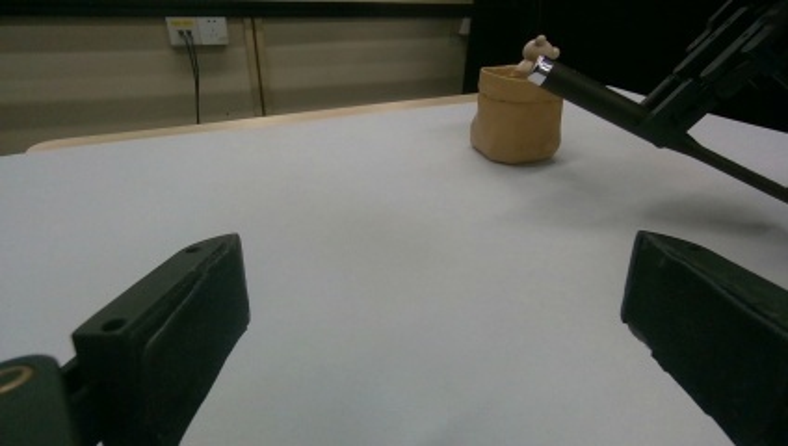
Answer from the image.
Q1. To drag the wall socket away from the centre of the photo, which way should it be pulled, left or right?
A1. Left.

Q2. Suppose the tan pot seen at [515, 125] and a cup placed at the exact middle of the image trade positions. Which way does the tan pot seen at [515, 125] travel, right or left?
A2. Left.

